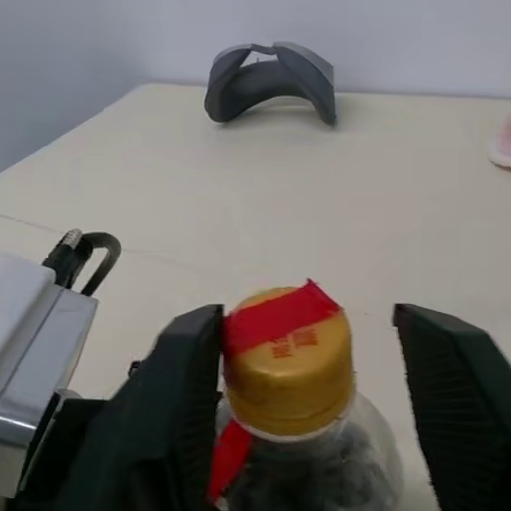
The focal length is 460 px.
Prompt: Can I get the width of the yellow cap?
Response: 0.027m

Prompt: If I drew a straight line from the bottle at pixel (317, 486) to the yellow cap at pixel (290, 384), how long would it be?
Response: 0.041m

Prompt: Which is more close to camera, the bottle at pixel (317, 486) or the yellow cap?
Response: the yellow cap

